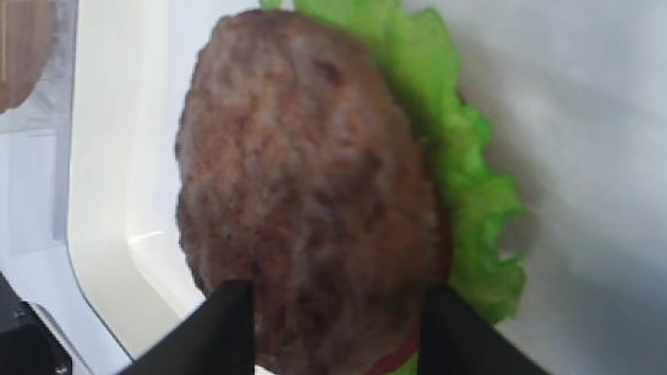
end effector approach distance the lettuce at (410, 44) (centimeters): 2.5
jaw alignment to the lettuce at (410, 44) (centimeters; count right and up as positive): +1.5, +5.1
